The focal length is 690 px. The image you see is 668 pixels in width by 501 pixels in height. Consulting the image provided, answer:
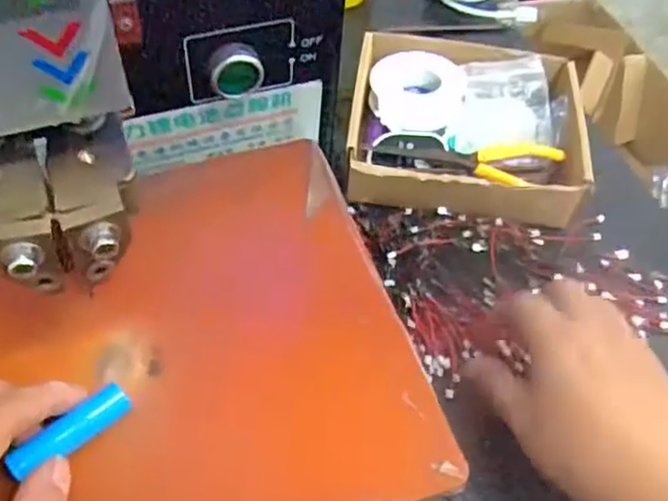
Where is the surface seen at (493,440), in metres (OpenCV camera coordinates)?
(0.092, 0.110, 0.395)

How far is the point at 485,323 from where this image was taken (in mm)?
445

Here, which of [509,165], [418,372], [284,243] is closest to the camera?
[418,372]

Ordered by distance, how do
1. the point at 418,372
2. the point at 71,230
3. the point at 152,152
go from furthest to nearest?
the point at 152,152 → the point at 418,372 → the point at 71,230

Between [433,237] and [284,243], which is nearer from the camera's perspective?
[284,243]

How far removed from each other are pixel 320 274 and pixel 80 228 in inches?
5.18

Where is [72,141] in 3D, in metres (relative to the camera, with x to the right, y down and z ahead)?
(-0.089, -0.037, 0.232)

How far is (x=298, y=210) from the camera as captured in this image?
34.8 centimetres

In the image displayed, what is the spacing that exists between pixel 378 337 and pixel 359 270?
0.117ft

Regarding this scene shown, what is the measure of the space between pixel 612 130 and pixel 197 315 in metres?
0.942

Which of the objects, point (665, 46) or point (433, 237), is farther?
point (665, 46)

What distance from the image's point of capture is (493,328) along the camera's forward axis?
44.3 centimetres

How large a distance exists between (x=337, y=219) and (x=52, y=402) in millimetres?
156

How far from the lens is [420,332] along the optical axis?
430mm

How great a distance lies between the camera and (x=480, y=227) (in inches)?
19.37

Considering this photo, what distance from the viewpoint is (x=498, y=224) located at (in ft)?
1.614

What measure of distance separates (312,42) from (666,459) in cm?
27.5

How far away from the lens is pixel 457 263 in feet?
1.554

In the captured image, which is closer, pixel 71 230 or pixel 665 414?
pixel 71 230

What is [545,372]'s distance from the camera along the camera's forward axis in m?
0.347

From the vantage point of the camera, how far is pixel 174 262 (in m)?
0.325

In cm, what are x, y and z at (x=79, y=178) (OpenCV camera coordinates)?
(-8.5, -2.4, 23.0)
